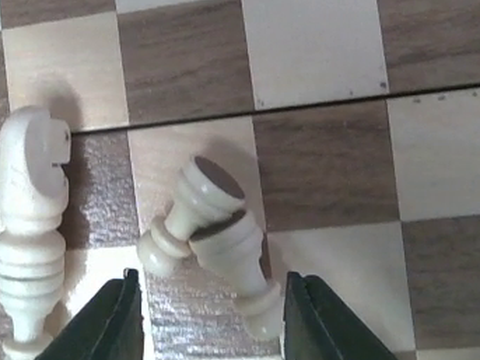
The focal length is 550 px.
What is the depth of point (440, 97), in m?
0.123
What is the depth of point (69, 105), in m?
0.136
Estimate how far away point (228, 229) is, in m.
0.116
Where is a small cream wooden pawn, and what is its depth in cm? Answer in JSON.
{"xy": [226, 248], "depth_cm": 11.7}
